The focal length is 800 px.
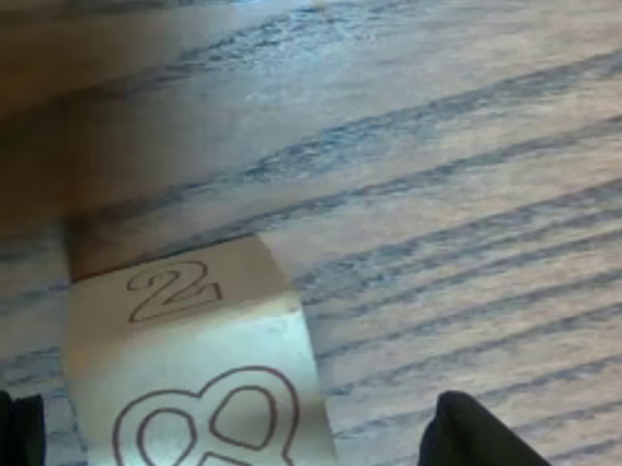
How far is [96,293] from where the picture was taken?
0.373 ft

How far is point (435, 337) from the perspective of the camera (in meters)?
0.14

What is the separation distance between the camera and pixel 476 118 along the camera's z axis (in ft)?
0.43

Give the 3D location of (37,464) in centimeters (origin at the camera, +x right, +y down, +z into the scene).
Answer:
(-4.0, 3.4, 11.4)

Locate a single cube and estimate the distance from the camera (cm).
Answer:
[201,411], 9.9 cm

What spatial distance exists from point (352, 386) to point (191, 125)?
51 mm

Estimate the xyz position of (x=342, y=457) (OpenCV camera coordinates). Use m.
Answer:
(0.005, 0.038, 0.140)

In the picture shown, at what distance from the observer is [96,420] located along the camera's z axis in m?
0.10

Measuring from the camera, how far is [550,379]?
0.476ft

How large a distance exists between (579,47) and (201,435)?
0.09 metres

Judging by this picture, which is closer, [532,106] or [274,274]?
[274,274]

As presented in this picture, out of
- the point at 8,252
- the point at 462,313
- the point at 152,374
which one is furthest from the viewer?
the point at 462,313

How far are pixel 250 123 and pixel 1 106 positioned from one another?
0.04m

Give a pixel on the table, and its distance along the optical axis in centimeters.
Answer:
(523, 32), 12.8 centimeters

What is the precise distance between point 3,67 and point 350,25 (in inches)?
2.08

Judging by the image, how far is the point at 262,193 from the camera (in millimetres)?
125

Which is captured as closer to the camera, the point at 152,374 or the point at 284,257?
the point at 152,374

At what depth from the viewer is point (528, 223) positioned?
0.14 m

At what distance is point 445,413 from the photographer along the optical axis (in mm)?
93
